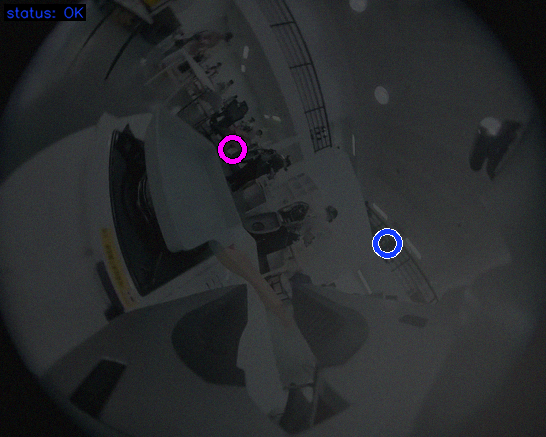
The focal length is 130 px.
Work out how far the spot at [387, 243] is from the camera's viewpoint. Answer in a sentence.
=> Measured from the camera, the spot at [387, 243] is 334 cm away.
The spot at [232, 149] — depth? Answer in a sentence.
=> The spot at [232, 149] appears at a camera distance of 373 cm.
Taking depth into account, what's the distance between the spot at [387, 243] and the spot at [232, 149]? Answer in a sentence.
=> The actual distance between the spot at [387, 243] and the spot at [232, 149] is close to 588 cm.
